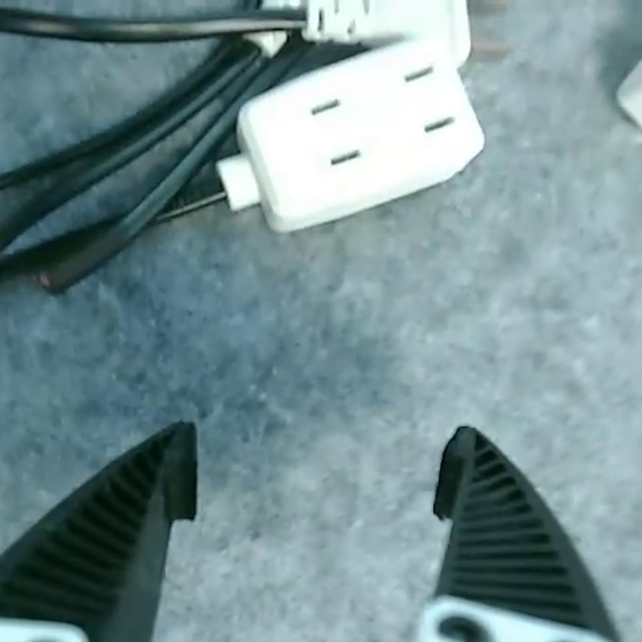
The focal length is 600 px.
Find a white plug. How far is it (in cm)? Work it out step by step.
Pixel: (373, 127)
Edge pixels: (224, 181), (466, 95)
Apparent span = √((466 − 224)² + (181 − 95)²) = 257 px
Physical span ≈ 5.7 cm
Distance = focal length × physical span / apparent span = 600 × 5.7 / 257 = 13.3 cm
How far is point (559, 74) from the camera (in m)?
0.16
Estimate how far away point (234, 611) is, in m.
0.14
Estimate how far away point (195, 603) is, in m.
0.14
